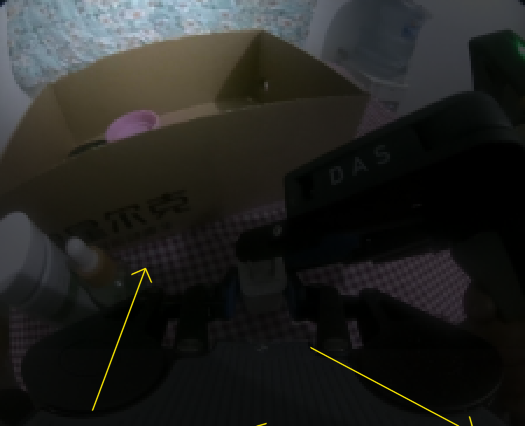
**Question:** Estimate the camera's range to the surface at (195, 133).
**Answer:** That's 5.2 inches.

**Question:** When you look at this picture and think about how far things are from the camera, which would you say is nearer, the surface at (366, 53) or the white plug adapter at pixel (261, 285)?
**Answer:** Should be the white plug adapter at pixel (261, 285).

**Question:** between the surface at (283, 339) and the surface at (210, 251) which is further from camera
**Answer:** My answer is the surface at (210, 251).

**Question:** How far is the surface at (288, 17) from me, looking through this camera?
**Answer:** It's about 27.5 inches away.

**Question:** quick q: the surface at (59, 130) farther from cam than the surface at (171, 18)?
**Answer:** No.

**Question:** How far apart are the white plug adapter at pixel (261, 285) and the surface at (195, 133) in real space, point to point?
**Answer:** Straight line: 3.6 inches.

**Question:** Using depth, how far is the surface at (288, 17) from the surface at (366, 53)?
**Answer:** Around 13.6 inches.

